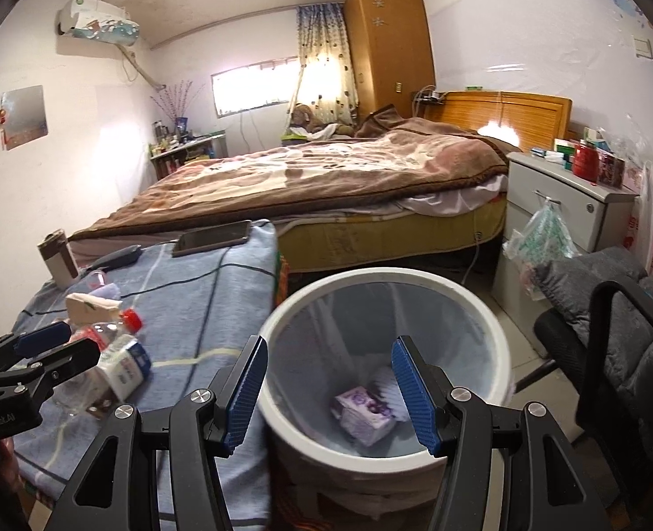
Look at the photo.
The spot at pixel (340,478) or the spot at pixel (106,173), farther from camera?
The farther one is the spot at pixel (106,173).

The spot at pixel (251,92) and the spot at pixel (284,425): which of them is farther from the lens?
The spot at pixel (251,92) is farther.

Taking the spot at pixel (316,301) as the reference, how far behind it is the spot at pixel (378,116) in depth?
Just about 1.6m.

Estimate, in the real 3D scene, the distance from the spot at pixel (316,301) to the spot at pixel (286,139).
It comes to 2.5m.

